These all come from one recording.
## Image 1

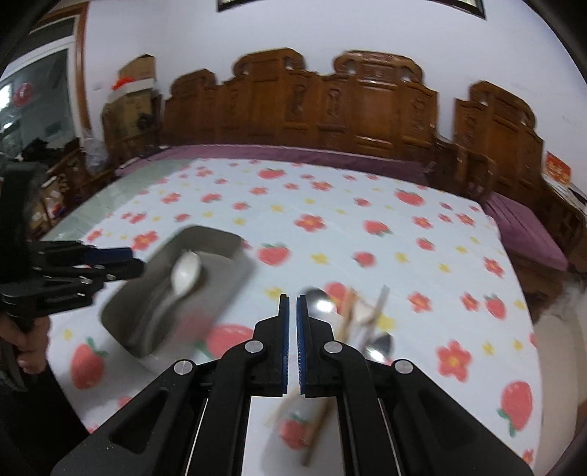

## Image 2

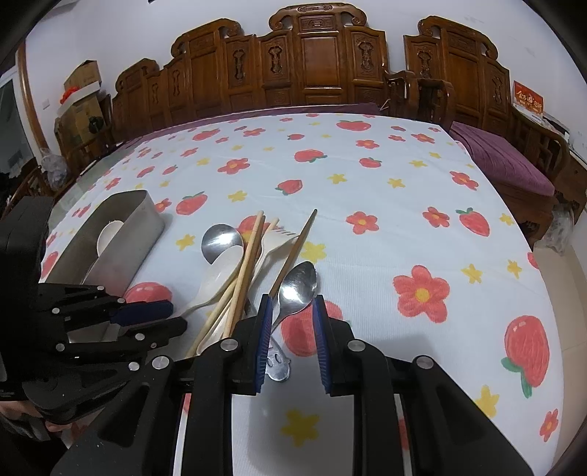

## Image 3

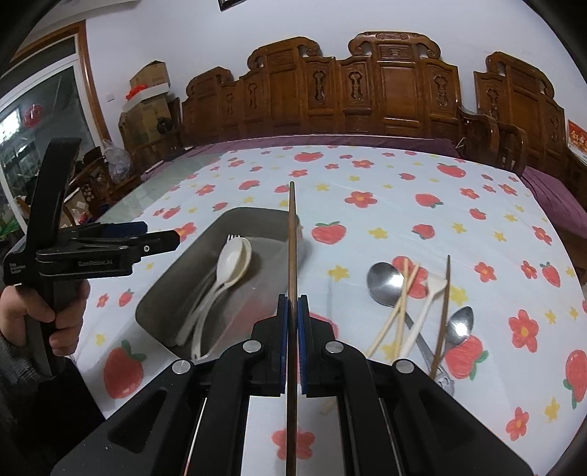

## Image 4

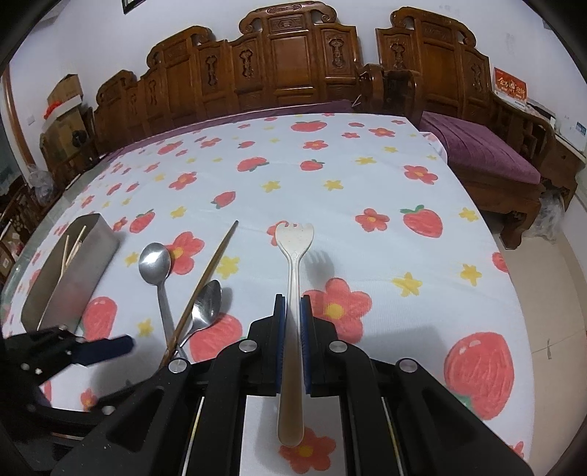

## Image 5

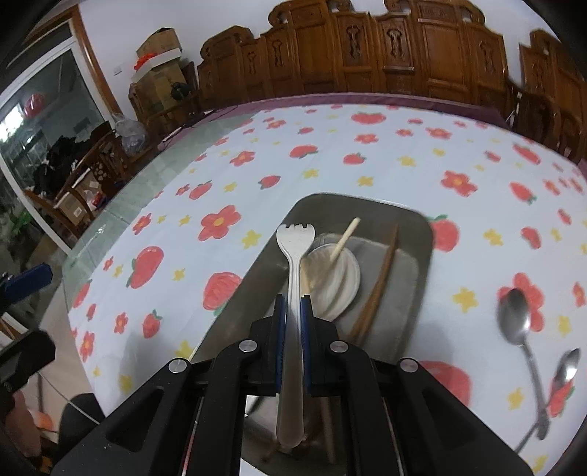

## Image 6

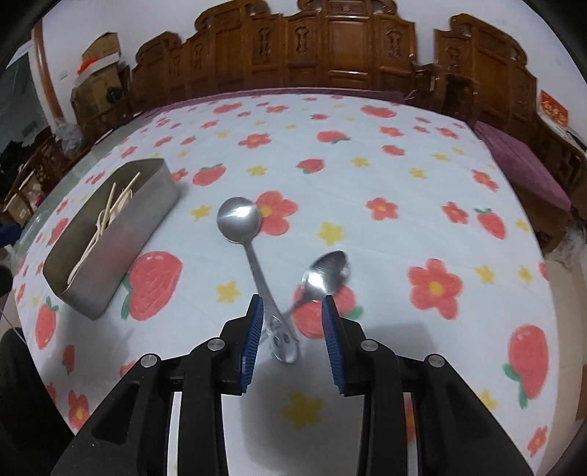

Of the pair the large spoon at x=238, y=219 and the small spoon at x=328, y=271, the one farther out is the large spoon.
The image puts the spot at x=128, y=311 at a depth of one hundred seventy-two millimetres.
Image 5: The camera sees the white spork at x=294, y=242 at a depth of one hundred forty-eight millimetres.
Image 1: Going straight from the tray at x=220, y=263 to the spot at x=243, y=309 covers ninety-five millimetres.
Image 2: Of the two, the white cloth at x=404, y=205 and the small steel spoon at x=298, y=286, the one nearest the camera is the small steel spoon.
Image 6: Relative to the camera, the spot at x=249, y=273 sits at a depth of one hundred ninety millimetres.
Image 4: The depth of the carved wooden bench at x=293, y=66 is nine hundred two millimetres.
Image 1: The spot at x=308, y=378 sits seventy millimetres from the camera.
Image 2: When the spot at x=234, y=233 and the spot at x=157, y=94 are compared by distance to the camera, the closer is the spot at x=234, y=233.
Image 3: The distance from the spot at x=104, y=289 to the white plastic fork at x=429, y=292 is five hundred nineteen millimetres.
